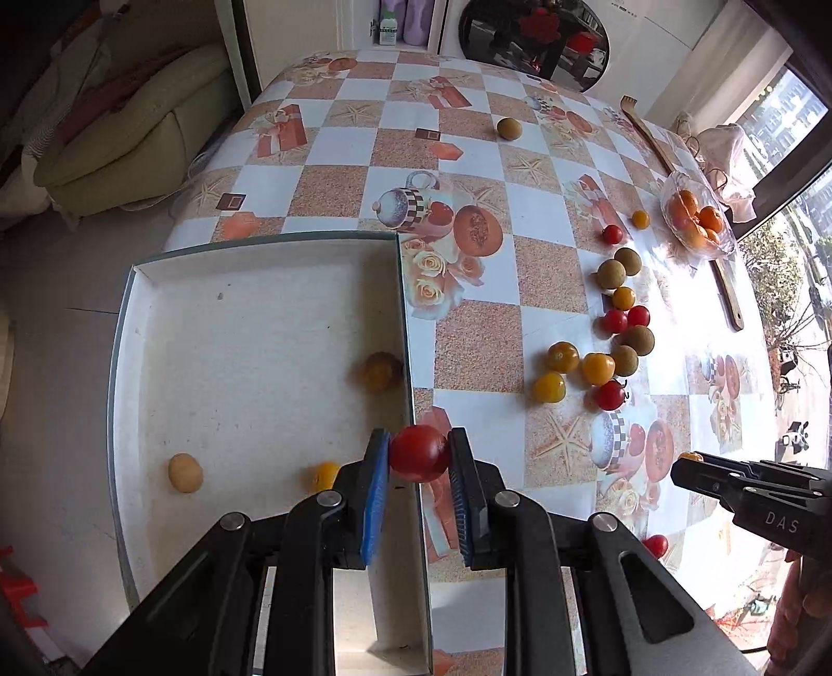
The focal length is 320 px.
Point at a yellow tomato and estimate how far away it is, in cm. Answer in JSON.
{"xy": [323, 473], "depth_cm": 16.3}
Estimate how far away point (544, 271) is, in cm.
24.1
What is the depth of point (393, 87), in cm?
30.2
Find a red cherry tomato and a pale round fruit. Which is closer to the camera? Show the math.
Red cherry tomato: at (420, 452), depth ~ 11.0 cm
Pale round fruit: at (185, 472), depth ~ 14.8 cm
Depths: 11.0 < 14.8
Closer: red cherry tomato
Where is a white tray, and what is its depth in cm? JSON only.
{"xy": [259, 333], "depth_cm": 19.8}
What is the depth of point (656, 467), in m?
0.207
